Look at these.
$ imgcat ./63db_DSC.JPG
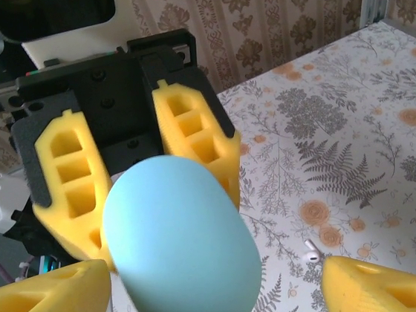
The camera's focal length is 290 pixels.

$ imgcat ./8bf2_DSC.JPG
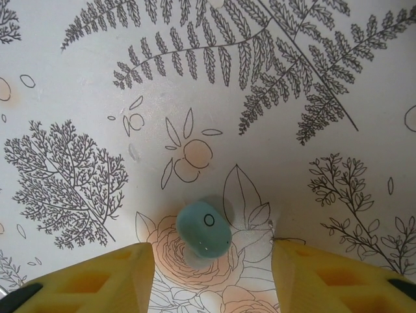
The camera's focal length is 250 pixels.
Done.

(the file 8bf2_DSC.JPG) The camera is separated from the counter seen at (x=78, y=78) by 8.9 cm.
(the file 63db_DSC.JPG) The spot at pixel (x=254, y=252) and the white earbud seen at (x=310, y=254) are 32.0 cm apart.
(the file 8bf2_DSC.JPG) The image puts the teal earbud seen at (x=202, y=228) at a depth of 8.8 cm.
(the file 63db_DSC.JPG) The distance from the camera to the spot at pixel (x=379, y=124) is 47.6 cm.
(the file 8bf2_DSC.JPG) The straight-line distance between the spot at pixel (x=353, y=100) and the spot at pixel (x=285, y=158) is 2.6 cm.
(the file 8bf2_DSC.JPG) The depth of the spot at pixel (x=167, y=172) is 9.4 cm.
